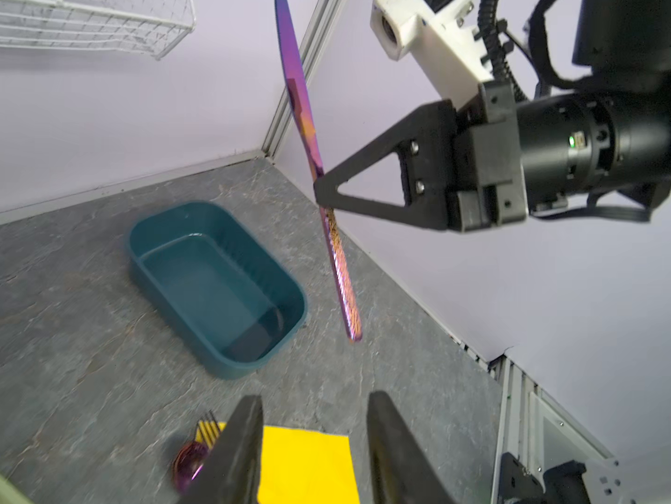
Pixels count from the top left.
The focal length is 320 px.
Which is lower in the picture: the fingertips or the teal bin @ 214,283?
The fingertips.
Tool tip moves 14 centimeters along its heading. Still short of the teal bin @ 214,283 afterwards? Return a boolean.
True
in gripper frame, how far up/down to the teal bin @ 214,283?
19.1 centimeters down.
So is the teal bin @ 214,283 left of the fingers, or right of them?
Left.
